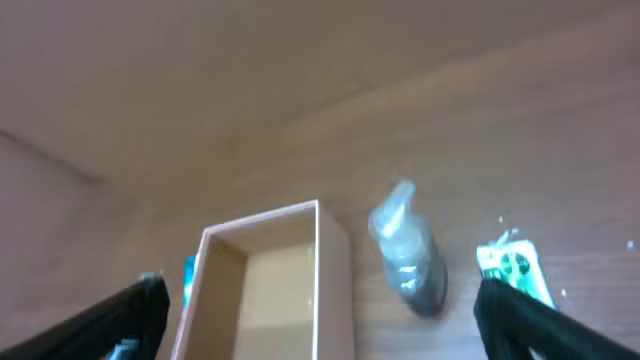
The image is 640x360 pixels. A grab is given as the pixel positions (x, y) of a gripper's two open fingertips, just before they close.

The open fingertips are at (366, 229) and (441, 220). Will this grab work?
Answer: Yes

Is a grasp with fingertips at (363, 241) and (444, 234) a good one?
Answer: Yes

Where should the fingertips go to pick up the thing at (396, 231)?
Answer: [[370, 235], [434, 226]]

